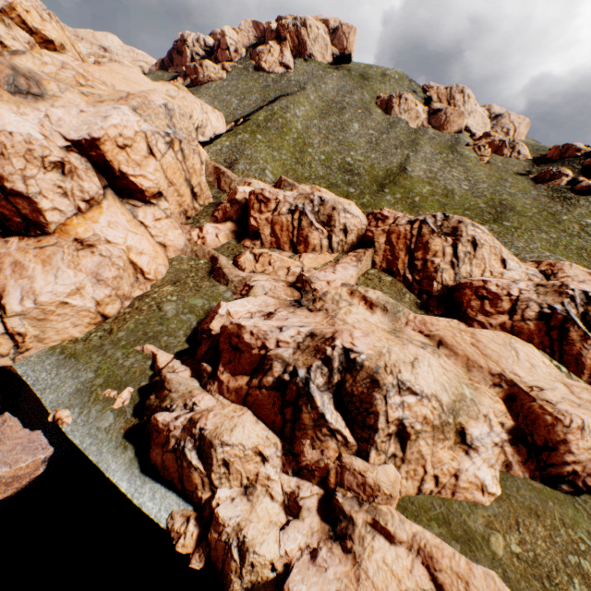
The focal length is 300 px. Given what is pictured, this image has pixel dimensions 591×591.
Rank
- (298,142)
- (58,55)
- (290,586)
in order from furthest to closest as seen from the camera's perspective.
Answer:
1. (298,142)
2. (58,55)
3. (290,586)

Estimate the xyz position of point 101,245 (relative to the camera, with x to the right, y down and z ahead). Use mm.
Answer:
(-20320, -5261, 30891)

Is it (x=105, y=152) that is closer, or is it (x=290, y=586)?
(x=290, y=586)

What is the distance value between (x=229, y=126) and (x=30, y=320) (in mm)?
59975

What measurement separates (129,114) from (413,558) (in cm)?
4821

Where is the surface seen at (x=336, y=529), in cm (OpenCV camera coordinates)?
(224, 1275, 1609)

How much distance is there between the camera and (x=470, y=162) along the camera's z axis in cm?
6762

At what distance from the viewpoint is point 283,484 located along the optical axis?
59.1 feet

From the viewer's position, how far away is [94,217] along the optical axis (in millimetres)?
32250

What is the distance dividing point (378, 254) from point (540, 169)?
5911cm

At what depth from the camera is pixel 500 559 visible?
53.9ft

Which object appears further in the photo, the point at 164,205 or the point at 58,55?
the point at 58,55

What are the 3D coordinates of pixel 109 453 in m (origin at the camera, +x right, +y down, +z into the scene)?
(-12.52, 10.66, 19.89)

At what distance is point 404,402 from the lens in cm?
1812

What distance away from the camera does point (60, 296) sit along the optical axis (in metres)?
26.8

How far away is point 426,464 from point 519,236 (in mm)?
43202

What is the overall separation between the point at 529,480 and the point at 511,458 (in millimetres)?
1514

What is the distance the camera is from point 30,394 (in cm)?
2311

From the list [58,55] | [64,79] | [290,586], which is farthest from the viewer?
[58,55]

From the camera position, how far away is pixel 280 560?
1534 cm

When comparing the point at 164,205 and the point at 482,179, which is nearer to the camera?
the point at 164,205

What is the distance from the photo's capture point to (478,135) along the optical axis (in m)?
78.8

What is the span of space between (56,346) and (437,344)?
3475 centimetres
